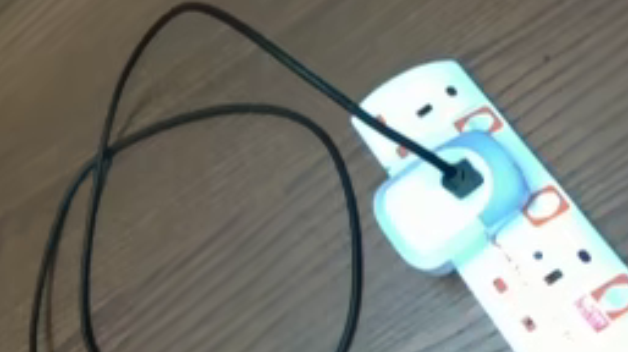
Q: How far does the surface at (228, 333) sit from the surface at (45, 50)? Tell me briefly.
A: The surface at (45, 50) and the surface at (228, 333) sit about 259 mm from each other.
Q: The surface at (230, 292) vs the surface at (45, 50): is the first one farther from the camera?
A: no
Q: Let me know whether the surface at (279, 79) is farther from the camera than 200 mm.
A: yes
